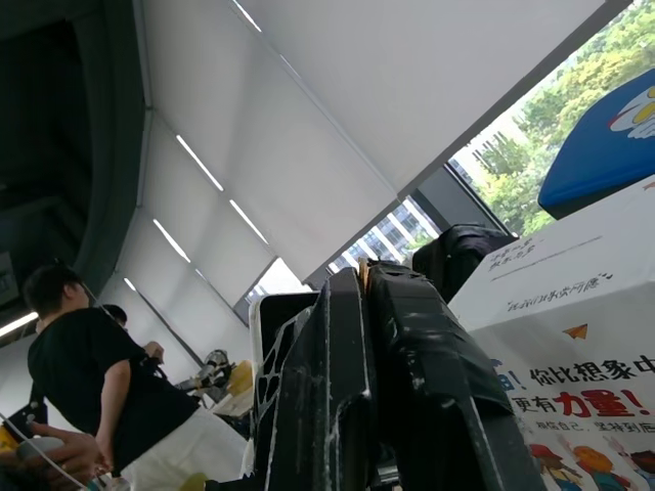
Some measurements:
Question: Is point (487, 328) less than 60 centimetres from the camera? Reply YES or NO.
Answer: YES

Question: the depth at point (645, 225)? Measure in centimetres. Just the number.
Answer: 19.3

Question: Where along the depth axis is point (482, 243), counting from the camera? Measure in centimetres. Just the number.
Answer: 95.9

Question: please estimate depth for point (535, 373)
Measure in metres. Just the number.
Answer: 0.226

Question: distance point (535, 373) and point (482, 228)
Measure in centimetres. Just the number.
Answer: 82.7

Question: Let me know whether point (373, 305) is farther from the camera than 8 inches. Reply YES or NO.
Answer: NO

